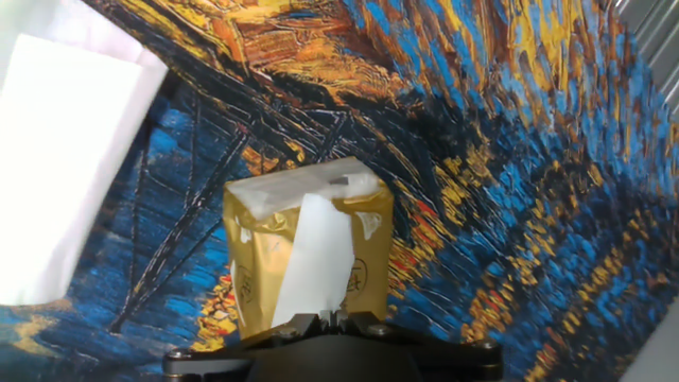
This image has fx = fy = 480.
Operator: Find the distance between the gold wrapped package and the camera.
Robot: 25.0 cm
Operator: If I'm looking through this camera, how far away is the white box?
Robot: 22.0 cm
